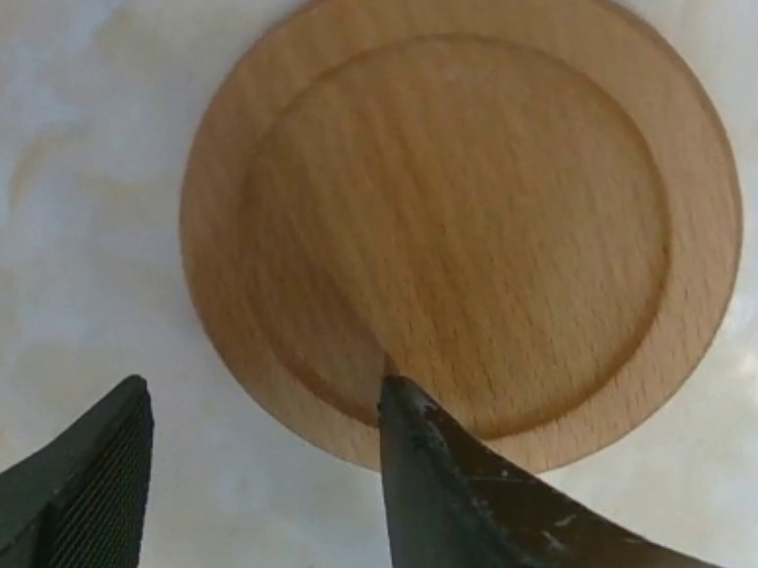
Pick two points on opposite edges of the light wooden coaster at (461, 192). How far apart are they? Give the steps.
Real span ≈ 9.1 cm
Edge pixels: (183, 209), (739, 222)
Span in pixels = √((739 − 183)² + (222 − 209)²) = 556 px
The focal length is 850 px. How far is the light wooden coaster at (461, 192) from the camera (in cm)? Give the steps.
Distance = focal length × real span / span in pixels = 850 × 9.1 / 556 = 13.9 cm
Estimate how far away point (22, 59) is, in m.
0.152
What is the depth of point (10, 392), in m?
0.181
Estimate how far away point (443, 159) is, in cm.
13.7
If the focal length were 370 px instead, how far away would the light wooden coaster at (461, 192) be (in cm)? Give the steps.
Distance = focal length × real span / span in pixels = 370 × 9.1 / 556 = 6.1 cm
